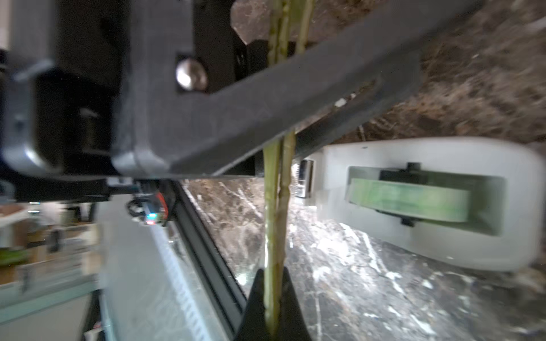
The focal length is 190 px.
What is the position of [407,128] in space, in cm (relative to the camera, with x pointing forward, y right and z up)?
(13.6, 9.7, 2.7)

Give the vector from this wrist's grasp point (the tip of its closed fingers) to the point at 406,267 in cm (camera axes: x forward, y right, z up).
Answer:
(3.8, 9.3, -1.3)

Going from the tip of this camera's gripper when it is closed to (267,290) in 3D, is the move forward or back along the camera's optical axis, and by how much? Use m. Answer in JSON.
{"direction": "back", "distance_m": 0.026}

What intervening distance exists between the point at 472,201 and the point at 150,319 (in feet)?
1.619

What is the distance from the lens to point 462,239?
8.4 cm

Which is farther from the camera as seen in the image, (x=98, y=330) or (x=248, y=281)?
(x=98, y=330)

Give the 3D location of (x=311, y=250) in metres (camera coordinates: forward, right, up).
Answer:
(0.176, 0.036, -0.070)

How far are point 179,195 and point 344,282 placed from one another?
0.916ft

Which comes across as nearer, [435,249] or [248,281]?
[435,249]

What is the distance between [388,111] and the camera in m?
0.144

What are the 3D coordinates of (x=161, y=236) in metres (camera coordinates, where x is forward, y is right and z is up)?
(0.350, -0.203, -0.115)

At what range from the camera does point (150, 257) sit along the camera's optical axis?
37.4 cm

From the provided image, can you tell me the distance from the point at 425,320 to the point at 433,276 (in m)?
0.028

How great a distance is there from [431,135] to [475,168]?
0.175ft

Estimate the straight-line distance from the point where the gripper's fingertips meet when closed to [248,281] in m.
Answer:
0.150

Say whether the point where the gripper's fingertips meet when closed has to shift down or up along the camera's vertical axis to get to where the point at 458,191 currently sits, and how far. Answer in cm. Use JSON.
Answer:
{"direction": "up", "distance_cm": 4.1}

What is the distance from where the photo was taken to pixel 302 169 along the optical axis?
14.0 cm

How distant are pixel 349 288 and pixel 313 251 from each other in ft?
0.122

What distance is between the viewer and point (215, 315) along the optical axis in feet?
0.815

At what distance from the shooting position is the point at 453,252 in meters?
0.086

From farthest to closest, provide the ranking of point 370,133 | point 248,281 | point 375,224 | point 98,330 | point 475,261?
1. point 98,330
2. point 248,281
3. point 370,133
4. point 375,224
5. point 475,261

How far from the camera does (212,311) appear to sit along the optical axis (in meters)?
0.253

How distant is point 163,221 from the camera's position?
321 millimetres

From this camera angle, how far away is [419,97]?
0.133 meters

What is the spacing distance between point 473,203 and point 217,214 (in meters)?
0.247

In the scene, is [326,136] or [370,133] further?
[370,133]

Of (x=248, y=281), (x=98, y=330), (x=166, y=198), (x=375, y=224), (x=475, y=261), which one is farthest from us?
(x=98, y=330)
